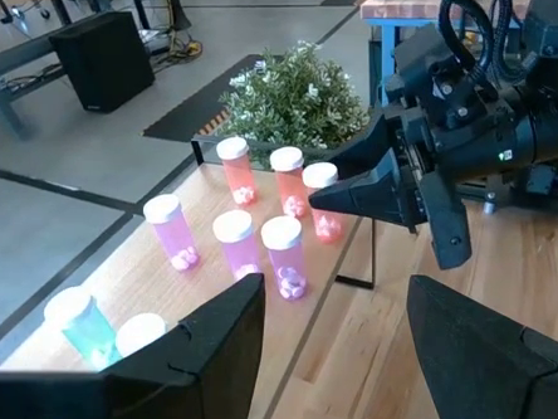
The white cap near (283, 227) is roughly 3 centimetres across.
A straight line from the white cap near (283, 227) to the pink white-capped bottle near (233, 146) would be 12 centimetres long.
